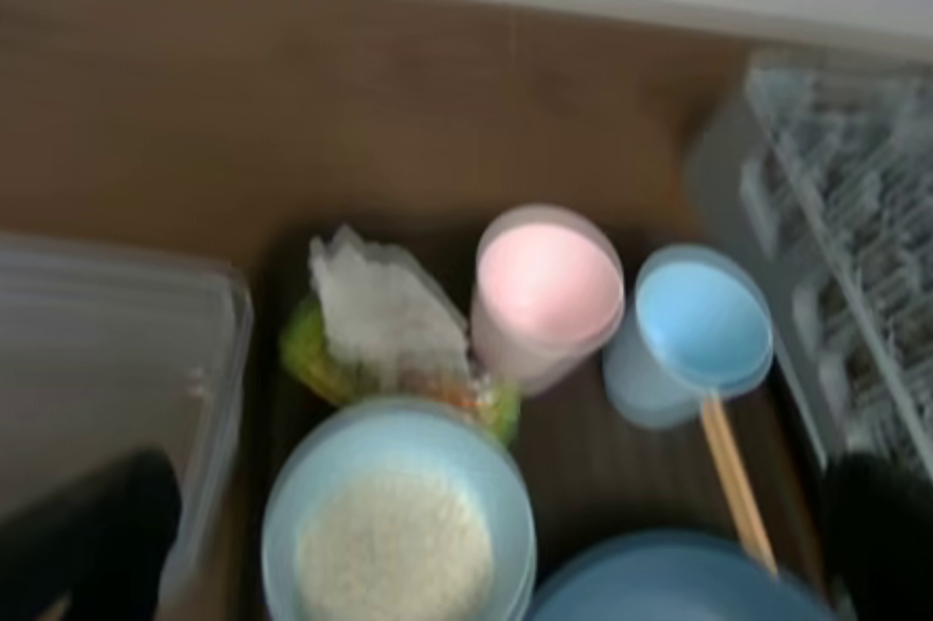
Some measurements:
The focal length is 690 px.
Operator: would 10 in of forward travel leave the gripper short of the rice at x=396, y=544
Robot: No
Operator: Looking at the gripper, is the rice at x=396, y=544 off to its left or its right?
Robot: To bring the tool in line with the rice at x=396, y=544, nudge it left.
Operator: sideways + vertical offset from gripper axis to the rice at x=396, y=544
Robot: The in-plane displacement from the gripper axis to the rice at x=396, y=544 amounts to 2.1 in to the left and 8.0 in down.
